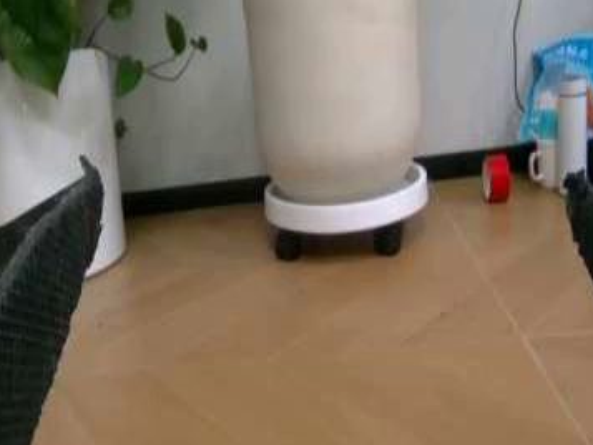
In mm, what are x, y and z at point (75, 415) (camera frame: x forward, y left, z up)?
(810, 333, -218)

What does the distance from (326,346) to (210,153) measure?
909 mm

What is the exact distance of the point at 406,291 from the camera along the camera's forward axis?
1037 millimetres

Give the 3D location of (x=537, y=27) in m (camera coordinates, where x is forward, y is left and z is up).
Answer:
(1.526, -0.680, 0.414)

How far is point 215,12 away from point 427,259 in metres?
0.872

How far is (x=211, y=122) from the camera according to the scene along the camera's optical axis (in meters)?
1.671

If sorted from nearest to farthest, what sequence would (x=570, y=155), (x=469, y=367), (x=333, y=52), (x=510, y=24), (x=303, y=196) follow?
(x=469, y=367), (x=333, y=52), (x=303, y=196), (x=570, y=155), (x=510, y=24)

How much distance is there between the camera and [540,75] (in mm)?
1491

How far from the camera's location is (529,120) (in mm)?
1452

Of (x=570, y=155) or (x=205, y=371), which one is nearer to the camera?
(x=205, y=371)

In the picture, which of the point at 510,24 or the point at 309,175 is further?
the point at 510,24

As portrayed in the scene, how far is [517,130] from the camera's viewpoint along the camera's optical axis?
1587 millimetres

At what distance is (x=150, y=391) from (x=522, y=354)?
0.564 metres

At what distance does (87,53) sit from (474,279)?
3.042ft

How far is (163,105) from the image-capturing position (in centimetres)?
167.2

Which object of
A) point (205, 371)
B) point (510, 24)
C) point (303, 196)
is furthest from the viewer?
point (510, 24)

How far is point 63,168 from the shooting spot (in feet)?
4.043

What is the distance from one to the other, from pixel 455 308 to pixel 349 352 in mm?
212

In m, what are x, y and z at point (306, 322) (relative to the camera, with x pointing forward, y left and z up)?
(0.981, -0.017, -0.134)

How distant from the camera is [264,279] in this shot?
1163 mm

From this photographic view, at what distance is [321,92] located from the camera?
3.601 ft

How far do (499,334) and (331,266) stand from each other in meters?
0.398
